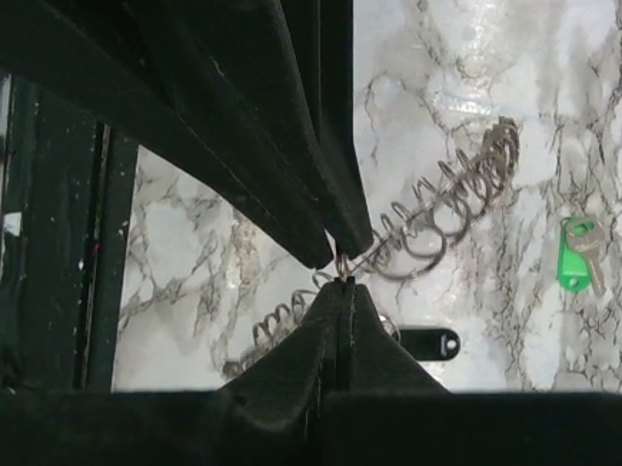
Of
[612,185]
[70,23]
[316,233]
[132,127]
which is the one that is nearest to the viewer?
[70,23]

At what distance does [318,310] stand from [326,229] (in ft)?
0.08

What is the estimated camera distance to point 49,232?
0.41 meters

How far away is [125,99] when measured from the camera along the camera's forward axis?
10.2cm

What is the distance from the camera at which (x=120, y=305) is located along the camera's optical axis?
16.05 inches

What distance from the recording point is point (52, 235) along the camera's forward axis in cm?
40.8

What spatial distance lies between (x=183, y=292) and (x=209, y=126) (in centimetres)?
30.0

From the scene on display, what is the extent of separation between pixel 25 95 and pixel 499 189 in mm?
323

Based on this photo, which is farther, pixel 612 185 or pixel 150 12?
pixel 612 185

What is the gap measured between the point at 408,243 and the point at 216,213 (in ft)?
0.43

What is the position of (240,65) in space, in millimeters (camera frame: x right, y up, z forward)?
(-12, 29, 98)

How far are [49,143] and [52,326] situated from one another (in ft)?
0.42

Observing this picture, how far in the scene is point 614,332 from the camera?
354 millimetres

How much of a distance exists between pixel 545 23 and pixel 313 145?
28.7 cm

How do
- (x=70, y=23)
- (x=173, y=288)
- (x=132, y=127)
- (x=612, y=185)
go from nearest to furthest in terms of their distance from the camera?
(x=70, y=23)
(x=132, y=127)
(x=612, y=185)
(x=173, y=288)

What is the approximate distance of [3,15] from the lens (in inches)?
3.29

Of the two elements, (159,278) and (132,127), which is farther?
(159,278)

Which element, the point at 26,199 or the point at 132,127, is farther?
the point at 26,199

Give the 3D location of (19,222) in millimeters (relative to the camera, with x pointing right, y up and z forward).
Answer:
(-201, 8, 409)

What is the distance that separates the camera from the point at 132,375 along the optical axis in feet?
1.35

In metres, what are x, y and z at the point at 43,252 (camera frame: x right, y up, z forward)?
(-0.185, -0.013, 0.410)

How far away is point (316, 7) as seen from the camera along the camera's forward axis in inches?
4.88

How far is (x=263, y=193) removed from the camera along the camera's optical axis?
0.12m
